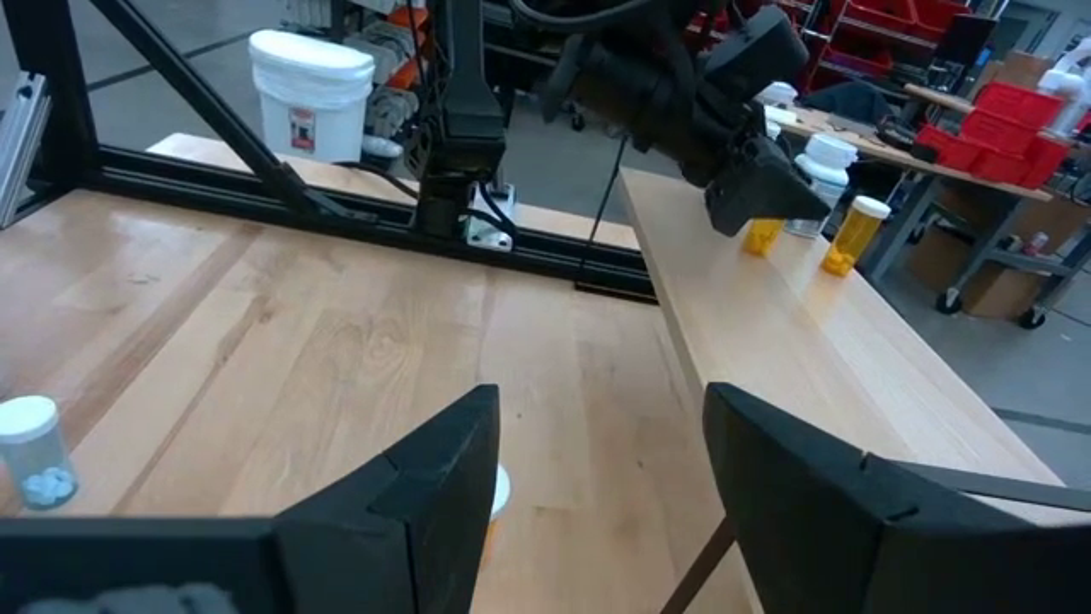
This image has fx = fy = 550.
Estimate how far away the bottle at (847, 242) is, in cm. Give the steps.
Physical span ≈ 6.5 cm
Edges: (828, 272), (876, 200)
Span in the image = √((876 − 828)² + (272 − 200)²) = 87 px
Distance from the camera = focal length × physical span / span in the image = 550 × 6.5 / 87 = 41.1 cm
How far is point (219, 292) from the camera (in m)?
0.471
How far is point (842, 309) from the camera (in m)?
0.395
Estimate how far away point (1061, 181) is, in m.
2.748
